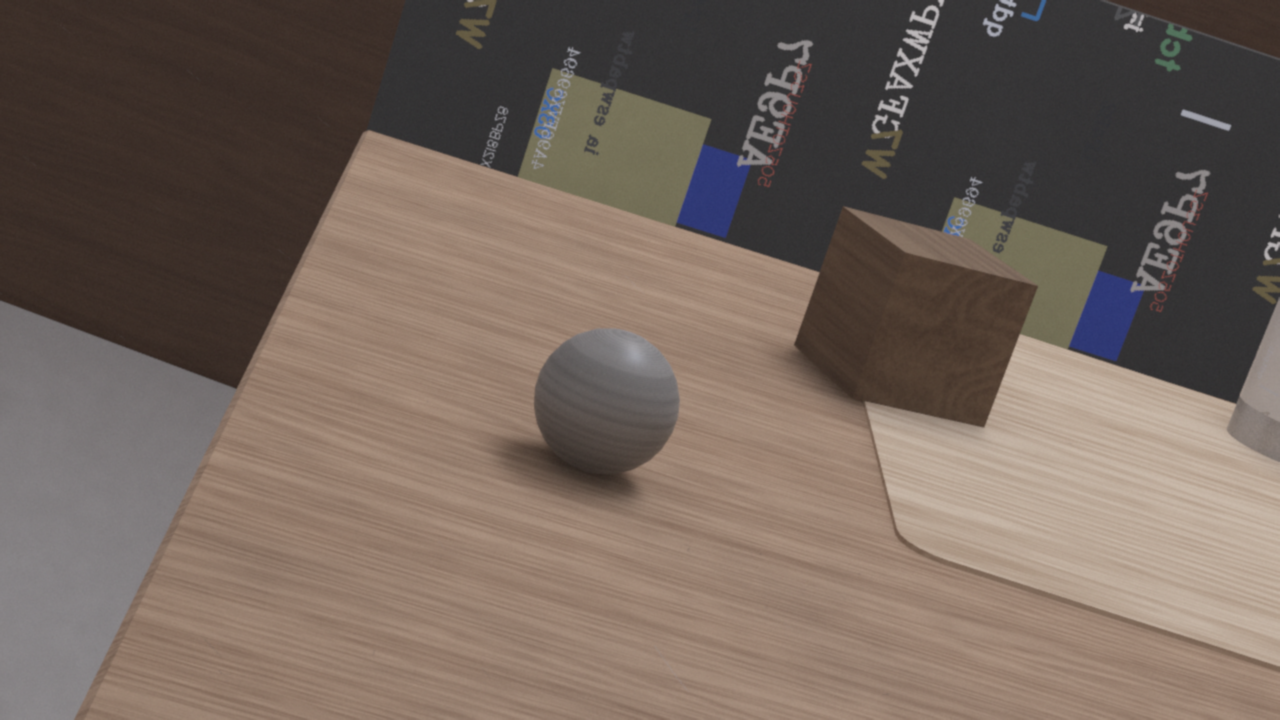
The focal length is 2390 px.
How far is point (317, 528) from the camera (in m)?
0.550
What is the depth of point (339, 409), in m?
0.638
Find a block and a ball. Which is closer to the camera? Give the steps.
Block: at (914, 318), depth ~ 82.0 cm
Ball: at (606, 401), depth ~ 63.3 cm
Compare the depths: 63.3 < 82.0
Answer: ball
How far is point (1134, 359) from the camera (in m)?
1.412
